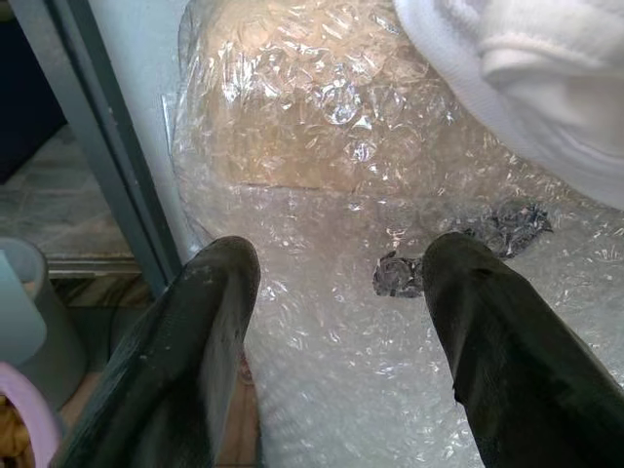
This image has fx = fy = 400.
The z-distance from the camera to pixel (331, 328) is 151 millimetres.
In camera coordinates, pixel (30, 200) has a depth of 1245 millimetres.
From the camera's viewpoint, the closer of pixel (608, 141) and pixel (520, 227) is pixel (608, 141).
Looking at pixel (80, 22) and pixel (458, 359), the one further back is pixel (80, 22).
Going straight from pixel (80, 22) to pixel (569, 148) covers 660 millimetres.
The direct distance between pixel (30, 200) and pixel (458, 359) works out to 1498 millimetres.
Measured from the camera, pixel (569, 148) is 91 millimetres away.
